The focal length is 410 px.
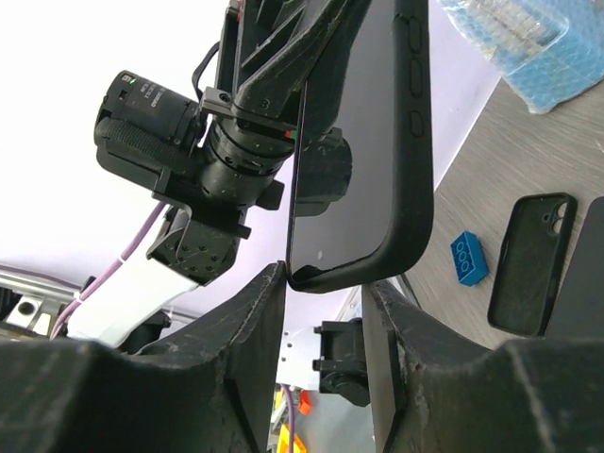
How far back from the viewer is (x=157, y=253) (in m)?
0.344

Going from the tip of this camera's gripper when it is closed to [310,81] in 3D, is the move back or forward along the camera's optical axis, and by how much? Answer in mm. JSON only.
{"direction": "forward", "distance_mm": 28}

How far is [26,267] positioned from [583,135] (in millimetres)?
891

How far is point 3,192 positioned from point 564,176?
2.709 ft

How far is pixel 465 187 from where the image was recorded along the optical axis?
58.0 centimetres

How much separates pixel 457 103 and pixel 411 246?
2.144ft

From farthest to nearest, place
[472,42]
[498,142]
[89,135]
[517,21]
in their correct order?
[89,135] > [498,142] > [472,42] > [517,21]

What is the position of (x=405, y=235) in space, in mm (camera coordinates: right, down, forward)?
(25, 2, 96)

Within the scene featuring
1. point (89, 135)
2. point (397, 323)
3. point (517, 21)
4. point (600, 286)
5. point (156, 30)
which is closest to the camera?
point (397, 323)

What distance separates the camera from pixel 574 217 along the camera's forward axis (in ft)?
1.251

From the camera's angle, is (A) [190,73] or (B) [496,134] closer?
(B) [496,134]

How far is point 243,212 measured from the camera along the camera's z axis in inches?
12.88

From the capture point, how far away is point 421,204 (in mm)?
97

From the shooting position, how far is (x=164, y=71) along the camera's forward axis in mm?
627

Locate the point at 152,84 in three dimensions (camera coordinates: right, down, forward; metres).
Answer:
(-0.098, -0.094, 0.275)

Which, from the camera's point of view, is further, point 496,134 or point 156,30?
point 156,30

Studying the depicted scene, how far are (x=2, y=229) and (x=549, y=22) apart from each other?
2.835 ft

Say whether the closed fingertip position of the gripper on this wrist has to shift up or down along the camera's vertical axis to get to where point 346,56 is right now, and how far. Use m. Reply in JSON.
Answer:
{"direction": "up", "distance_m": 0.079}

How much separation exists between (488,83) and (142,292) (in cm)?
57.7

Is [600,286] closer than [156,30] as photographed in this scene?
Yes

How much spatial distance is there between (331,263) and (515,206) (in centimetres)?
40.2

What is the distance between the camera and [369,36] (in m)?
0.129

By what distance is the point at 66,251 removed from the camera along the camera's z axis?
760 millimetres

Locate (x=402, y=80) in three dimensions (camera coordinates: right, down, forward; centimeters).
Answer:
(2.6, -3.8, 10.5)

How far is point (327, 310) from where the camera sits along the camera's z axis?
2.811ft

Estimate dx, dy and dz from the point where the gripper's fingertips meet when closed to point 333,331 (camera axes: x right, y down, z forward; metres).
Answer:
(0.032, 0.113, 0.353)

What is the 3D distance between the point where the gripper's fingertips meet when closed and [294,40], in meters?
0.096
